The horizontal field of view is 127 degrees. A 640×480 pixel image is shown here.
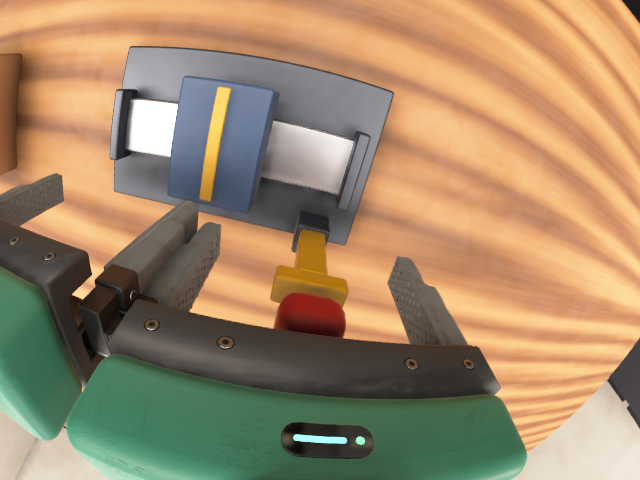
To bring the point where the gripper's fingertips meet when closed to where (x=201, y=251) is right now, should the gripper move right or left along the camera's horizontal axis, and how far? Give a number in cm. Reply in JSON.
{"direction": "left", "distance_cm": 4.8}

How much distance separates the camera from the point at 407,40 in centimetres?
16.6

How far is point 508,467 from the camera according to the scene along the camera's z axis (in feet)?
0.142

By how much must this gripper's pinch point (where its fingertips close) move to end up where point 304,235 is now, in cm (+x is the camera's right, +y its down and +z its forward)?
(-0.3, -1.2, 1.2)

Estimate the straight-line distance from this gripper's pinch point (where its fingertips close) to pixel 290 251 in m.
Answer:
0.074

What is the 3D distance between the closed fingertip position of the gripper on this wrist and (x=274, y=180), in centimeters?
6.6

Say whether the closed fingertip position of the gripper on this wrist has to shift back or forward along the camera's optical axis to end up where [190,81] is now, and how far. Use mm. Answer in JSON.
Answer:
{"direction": "back", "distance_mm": 30}

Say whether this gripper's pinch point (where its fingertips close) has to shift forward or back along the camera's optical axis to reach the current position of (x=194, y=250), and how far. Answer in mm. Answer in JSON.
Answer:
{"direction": "back", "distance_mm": 42}

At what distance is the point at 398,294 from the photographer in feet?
0.499

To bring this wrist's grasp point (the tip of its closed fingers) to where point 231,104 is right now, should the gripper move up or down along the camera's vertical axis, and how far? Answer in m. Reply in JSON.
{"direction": "up", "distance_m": 0.083}

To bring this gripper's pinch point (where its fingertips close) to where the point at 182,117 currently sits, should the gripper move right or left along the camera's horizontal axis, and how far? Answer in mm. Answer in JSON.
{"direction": "left", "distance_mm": 73}

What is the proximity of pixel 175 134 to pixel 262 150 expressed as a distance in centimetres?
5.4

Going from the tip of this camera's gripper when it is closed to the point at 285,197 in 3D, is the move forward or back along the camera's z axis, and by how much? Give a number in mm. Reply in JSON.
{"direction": "forward", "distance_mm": 39}

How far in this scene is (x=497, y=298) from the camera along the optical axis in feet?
0.873

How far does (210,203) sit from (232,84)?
72 mm

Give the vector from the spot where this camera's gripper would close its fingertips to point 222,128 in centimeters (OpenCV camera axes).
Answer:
(-4.8, -7.1, -1.8)

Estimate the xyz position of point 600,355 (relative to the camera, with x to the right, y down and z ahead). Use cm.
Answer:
(57.7, 23.7, 35.6)

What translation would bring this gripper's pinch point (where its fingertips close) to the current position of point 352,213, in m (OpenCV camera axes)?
(0.030, -0.028, 0.045)

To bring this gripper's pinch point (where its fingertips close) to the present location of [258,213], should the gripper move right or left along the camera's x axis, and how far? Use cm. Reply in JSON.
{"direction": "left", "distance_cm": 3.9}

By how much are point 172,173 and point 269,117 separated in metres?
0.068
